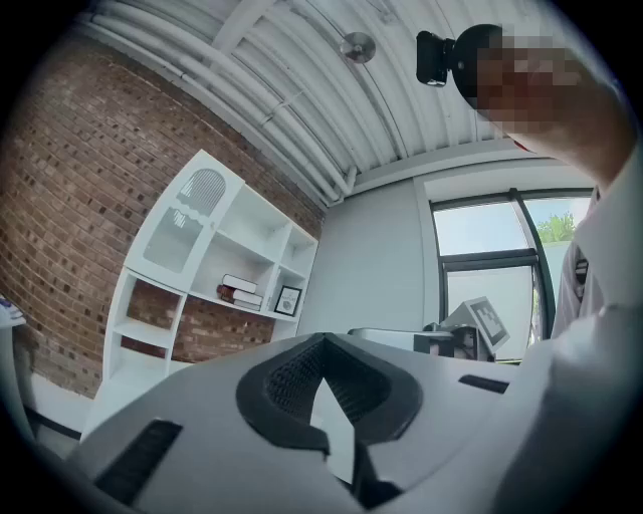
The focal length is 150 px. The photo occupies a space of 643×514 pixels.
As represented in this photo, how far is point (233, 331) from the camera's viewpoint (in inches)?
36.20

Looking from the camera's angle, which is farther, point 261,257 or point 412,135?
point 412,135

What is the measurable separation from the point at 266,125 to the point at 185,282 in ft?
3.922

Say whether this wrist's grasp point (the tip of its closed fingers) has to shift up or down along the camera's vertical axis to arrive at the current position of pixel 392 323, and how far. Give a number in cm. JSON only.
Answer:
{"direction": "down", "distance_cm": 39.2}

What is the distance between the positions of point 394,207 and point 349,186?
1.633 ft

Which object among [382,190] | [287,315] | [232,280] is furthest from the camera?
[382,190]

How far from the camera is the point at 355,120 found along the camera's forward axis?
3.579ft

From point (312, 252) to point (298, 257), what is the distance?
0.144 metres

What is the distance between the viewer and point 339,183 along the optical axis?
133.5cm

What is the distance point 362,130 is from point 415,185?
73.1cm

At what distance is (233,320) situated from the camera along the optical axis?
93.2 centimetres

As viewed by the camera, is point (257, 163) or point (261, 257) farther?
point (257, 163)

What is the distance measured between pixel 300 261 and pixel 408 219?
3.231ft

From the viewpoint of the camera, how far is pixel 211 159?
592mm

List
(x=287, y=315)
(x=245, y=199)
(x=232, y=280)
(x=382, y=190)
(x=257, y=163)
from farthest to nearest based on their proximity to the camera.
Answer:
(x=382, y=190)
(x=257, y=163)
(x=287, y=315)
(x=245, y=199)
(x=232, y=280)

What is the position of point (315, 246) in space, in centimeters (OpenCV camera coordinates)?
(-4.8, -9.5, 122.9)

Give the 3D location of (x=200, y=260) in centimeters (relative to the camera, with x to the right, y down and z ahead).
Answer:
(-53.6, 1.0, 56.6)

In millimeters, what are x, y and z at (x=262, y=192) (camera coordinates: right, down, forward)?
(-504, -564, 1188)

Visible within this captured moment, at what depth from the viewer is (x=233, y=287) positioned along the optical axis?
0.680m

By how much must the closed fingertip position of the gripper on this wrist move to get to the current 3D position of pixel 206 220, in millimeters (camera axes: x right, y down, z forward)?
(-541, -228, 482)

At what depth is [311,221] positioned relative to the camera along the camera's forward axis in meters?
1.664

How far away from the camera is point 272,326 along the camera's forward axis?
1.176m

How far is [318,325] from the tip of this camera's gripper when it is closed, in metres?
1.249

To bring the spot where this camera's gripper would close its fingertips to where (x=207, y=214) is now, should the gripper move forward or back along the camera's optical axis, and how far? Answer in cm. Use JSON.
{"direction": "forward", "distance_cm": 48.7}

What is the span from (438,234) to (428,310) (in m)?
0.878

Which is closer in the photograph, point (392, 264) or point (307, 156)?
point (392, 264)

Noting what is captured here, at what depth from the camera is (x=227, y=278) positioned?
0.654m
